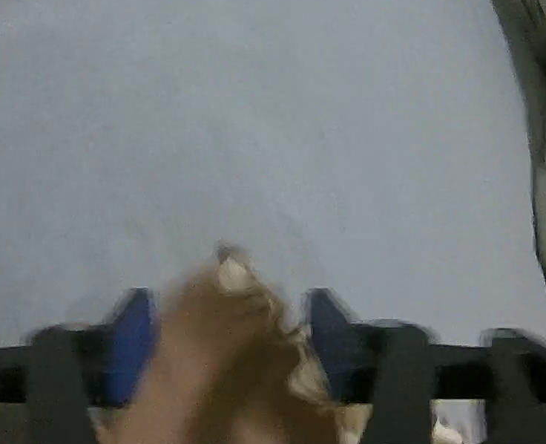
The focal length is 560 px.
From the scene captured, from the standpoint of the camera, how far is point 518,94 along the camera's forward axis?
2.053 ft

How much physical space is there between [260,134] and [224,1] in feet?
0.283

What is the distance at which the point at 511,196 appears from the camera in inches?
18.32

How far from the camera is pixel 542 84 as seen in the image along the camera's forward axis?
74.8 cm

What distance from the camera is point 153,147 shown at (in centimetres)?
21.9

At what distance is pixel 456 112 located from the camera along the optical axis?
0.452 m

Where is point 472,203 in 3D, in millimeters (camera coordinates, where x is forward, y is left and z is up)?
(401, -152, 12)

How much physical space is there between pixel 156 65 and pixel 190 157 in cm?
4.7

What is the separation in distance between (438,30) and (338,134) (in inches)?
10.95

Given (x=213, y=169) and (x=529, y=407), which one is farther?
(x=213, y=169)

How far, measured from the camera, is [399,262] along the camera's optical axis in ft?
1.002

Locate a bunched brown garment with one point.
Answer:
(221,348)

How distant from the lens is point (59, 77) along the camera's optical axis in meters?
0.200

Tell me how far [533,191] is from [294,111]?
1.124 feet

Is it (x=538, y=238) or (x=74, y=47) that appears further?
(x=538, y=238)

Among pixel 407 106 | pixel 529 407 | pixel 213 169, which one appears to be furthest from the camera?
pixel 407 106

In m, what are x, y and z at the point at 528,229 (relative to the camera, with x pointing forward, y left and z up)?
(0.468, -0.235, -0.011)

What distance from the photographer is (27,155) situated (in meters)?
0.179
